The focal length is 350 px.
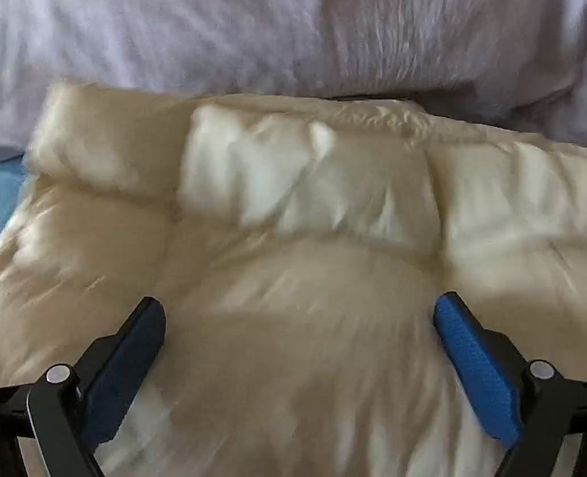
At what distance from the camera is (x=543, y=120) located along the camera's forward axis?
0.184 metres

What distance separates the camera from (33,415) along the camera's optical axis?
52mm

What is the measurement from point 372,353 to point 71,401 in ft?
0.272

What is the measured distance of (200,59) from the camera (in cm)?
14.7

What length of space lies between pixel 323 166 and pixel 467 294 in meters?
0.070

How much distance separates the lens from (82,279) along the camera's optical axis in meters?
0.112

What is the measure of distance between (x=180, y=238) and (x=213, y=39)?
91mm

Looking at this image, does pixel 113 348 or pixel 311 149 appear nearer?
pixel 113 348

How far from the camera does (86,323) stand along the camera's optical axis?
102 mm

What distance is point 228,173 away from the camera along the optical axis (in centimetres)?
13.1

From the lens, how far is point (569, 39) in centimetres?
13.4

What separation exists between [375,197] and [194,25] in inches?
4.42

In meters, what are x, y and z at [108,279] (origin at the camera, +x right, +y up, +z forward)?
(-0.067, -0.016, 0.115)

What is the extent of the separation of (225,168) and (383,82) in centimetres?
8.3

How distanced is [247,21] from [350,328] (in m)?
0.131

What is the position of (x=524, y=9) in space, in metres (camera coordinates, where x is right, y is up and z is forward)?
(0.121, 0.115, 0.123)

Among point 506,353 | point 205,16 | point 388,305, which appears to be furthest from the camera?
point 205,16

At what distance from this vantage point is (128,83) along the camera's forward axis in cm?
16.2

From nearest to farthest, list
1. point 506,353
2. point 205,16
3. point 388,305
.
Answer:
1. point 506,353
2. point 388,305
3. point 205,16

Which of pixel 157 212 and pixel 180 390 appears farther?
pixel 157 212

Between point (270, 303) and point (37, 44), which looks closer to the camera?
point (270, 303)

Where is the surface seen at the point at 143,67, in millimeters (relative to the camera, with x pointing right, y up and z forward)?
(-78, 86, 153)

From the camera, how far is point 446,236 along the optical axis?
0.127 metres
